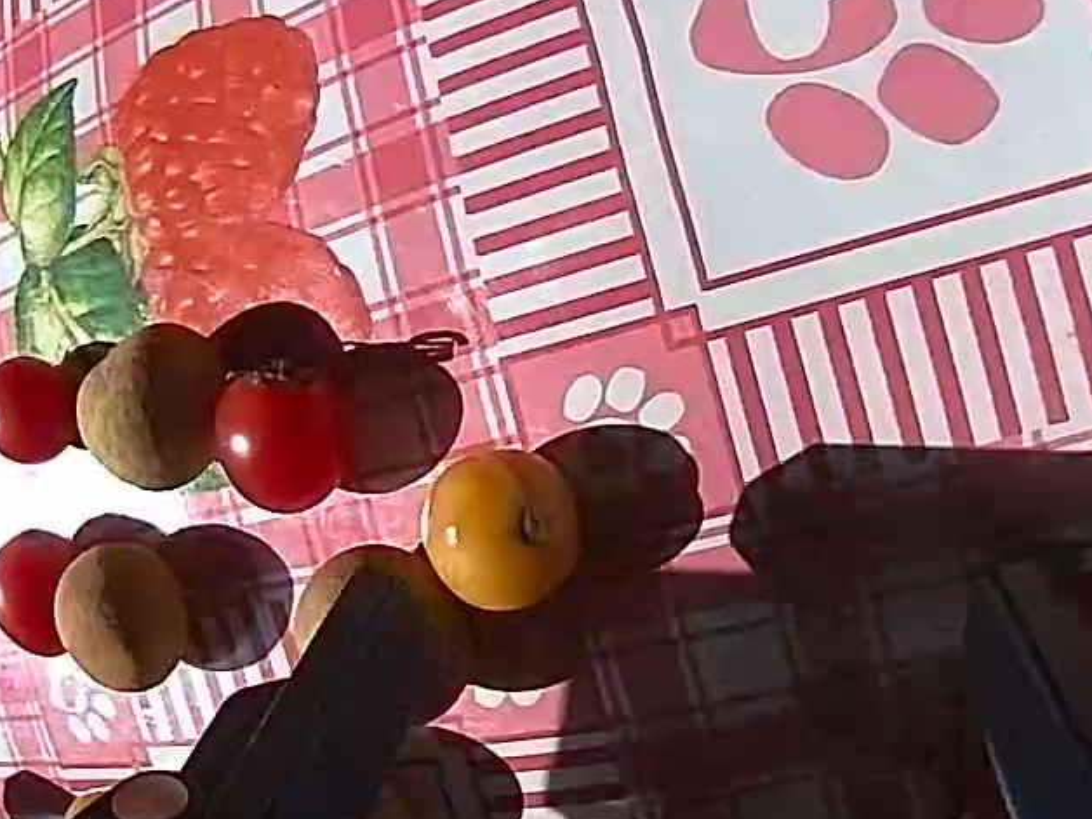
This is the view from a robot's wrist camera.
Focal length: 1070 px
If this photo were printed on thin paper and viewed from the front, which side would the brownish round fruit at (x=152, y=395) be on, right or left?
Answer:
Left
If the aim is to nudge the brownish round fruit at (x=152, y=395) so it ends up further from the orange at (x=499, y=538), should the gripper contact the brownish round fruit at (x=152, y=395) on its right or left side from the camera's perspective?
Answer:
Right
